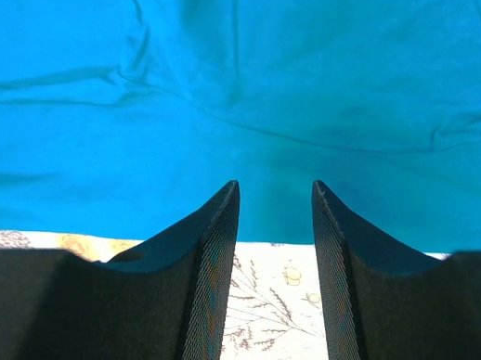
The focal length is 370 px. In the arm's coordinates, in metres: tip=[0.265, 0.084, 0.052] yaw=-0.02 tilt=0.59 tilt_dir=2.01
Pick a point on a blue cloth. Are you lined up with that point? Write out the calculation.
Blue cloth: pixel (383, 57)
Where the gripper would land: (297, 154)
Error right in the image ≈ 0.038 m
Error up in the image ≈ 0.049 m
Image right, in the arm's axes = (cos(yaw), sin(yaw)) = (cos(-0.02), sin(-0.02)) = (1.000, -0.020)
Image up, in the arm's axes = (-sin(yaw), cos(yaw)) = (0.020, 1.000)
Move = error right × image right + error up × image up = 0.038 × (1.000, -0.020) + 0.049 × (0.020, 1.000) = (0.039, 0.048) m
New position = tip + move = (0.265, 0.084) + (0.039, 0.048) = (0.304, 0.132) m
Distance to move = √(0.039² + 0.048²) = 0.062 m
Lined up (within 0.02 m)? 0.062 ≥ 0.02, so no
